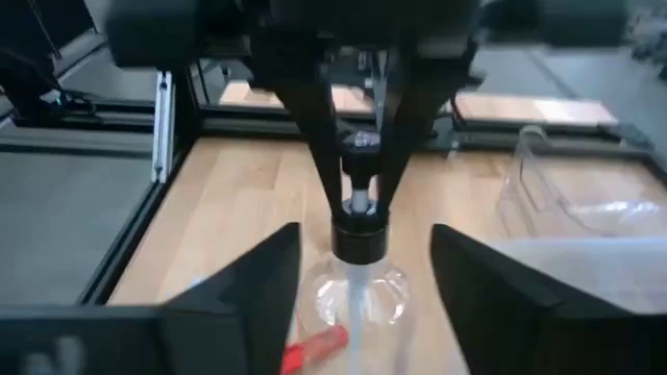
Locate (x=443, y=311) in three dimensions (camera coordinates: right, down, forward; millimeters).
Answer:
(114, 127, 346)

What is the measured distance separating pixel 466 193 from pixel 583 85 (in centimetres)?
265.8

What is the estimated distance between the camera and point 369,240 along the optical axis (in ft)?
0.54

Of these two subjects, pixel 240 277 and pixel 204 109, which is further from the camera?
pixel 204 109

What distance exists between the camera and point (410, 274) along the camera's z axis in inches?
14.79

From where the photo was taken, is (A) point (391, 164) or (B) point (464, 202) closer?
(A) point (391, 164)

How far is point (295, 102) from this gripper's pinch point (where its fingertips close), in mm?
63

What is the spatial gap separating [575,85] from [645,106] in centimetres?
42.7

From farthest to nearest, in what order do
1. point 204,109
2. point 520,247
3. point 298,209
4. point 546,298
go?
1. point 204,109
2. point 298,209
3. point 520,247
4. point 546,298

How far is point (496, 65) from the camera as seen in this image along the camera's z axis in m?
2.63

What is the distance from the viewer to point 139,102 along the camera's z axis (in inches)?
21.84

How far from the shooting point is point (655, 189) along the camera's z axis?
0.49 meters

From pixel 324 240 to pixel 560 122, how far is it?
481mm

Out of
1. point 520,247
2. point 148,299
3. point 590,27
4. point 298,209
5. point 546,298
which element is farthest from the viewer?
point 298,209

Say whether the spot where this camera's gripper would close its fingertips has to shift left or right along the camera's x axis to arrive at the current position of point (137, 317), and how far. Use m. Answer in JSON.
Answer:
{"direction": "left", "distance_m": 0.031}

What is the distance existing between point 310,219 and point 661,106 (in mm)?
2941

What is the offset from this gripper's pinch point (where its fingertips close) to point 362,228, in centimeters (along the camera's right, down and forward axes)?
(0.4, 0.1, 5.5)

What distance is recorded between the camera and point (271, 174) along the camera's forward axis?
48.2cm

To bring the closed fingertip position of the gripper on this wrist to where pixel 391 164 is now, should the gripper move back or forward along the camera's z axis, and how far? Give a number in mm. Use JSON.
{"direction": "forward", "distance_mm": 43}

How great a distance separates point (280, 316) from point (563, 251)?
0.22 m

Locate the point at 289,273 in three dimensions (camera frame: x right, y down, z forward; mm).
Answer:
(-11, 23, 90)

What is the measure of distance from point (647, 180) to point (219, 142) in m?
0.65

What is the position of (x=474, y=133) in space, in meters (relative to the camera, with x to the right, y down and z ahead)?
(0.231, -0.087, 0.548)

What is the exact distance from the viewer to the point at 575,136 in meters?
0.56

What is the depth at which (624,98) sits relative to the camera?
2315 mm

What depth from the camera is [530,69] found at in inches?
102.23

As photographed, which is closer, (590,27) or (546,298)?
(546,298)
